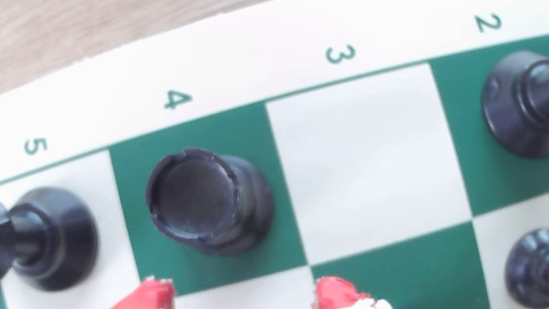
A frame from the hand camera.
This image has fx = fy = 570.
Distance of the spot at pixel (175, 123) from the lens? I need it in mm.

About 124 mm.

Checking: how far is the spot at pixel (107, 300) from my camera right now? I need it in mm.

About 120 mm.

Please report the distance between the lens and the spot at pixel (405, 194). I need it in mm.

About 119 mm.

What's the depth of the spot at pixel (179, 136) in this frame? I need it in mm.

About 124 mm.

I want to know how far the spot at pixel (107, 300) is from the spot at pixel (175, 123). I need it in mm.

About 43 mm.

